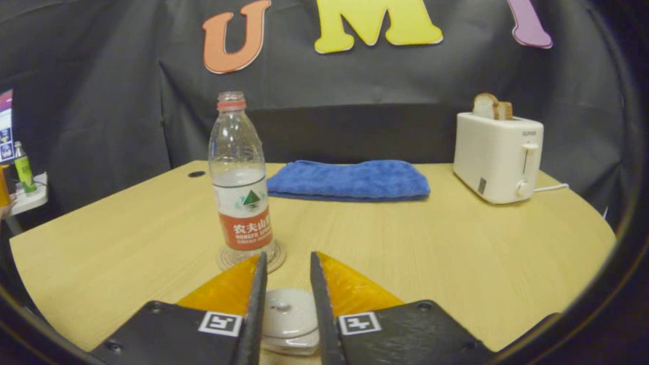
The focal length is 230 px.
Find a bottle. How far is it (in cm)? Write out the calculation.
Pixel: (234, 146)
Edges: (212, 182), (265, 175)
Size in pixels = √((265 - 212)² + (182 - 175)²) = 53 px
True size ≈ 5.0 cm
Distance from the camera = focal length × true size / size in pixels = 230 × 5.0 / 53 = 21.7 cm
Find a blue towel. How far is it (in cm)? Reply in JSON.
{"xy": [377, 181], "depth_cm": 43.0}
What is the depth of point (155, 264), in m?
0.235
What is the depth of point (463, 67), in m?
0.401
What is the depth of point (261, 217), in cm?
21.7
